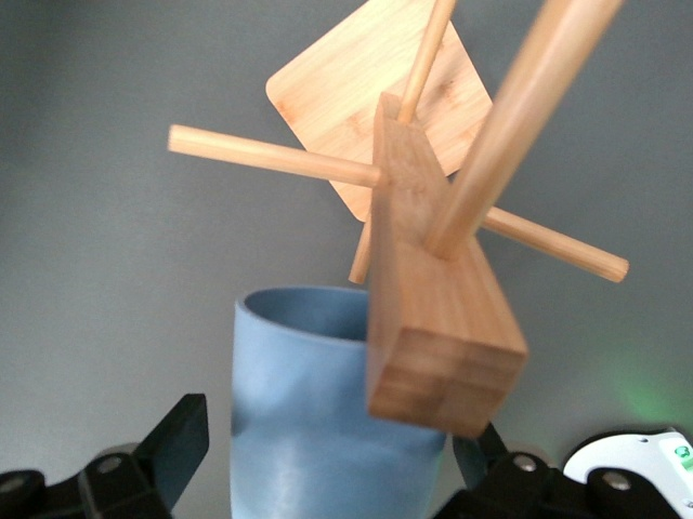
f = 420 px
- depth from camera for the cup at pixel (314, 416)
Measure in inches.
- About 4.7 in.
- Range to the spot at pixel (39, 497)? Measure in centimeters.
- 9.8 cm, roughly.
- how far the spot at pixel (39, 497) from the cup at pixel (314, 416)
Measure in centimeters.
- Around 6.8 cm, point to point.
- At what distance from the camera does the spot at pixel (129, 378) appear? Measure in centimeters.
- The camera is 55.5 cm from the spot at pixel (129, 378).
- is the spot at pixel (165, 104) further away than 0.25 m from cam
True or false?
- true
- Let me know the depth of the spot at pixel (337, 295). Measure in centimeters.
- I'd estimate 19.4 cm.
